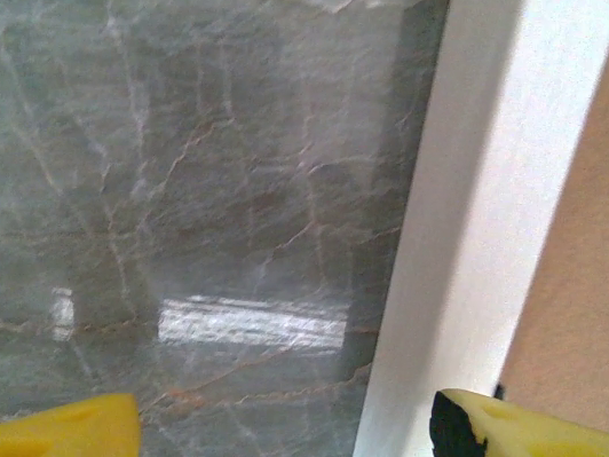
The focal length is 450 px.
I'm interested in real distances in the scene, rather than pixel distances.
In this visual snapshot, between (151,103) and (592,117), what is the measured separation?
0.103 m

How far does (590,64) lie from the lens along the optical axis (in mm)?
91

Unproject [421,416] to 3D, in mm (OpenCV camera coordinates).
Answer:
(29, 46, 110)

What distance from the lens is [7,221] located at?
9.2 cm

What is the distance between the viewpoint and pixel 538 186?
0.097 meters

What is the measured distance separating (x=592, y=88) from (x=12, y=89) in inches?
4.48

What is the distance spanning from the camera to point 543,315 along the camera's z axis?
0.428 feet

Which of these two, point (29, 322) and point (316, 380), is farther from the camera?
point (316, 380)

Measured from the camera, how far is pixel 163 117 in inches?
3.63

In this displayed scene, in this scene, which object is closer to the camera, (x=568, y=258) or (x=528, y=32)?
(x=528, y=32)

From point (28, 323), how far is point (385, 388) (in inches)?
3.54

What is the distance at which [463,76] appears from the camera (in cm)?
9.4

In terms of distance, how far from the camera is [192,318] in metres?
0.108

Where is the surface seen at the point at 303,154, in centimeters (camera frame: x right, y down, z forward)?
(0.0, -1.6, 10.1)

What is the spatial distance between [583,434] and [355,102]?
73 millimetres

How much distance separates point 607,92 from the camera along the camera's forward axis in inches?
4.38
